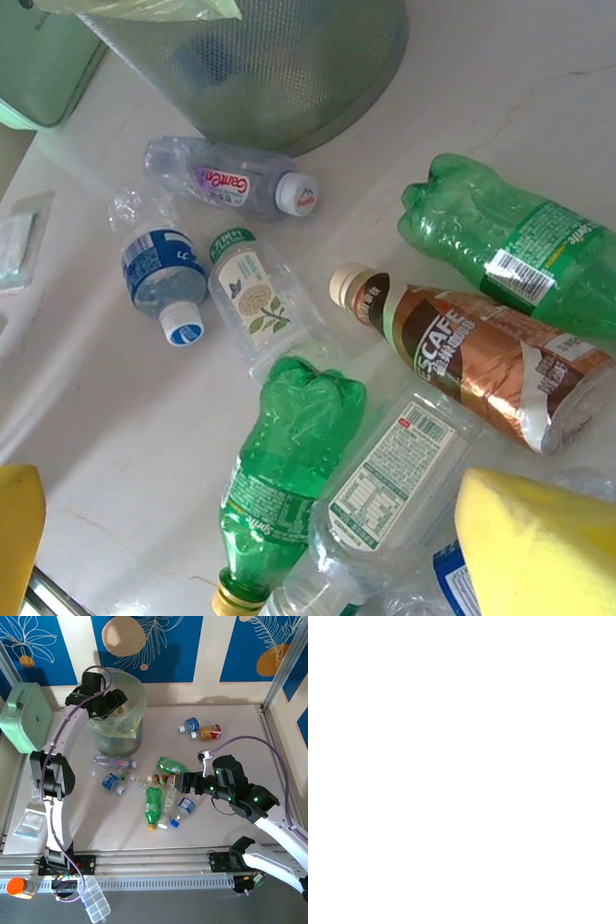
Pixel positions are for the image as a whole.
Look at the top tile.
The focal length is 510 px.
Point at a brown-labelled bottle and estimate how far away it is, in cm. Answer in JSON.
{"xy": [479, 351], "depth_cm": 25.0}
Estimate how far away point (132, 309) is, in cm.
48.0
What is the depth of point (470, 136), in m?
0.364
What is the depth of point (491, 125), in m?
0.359
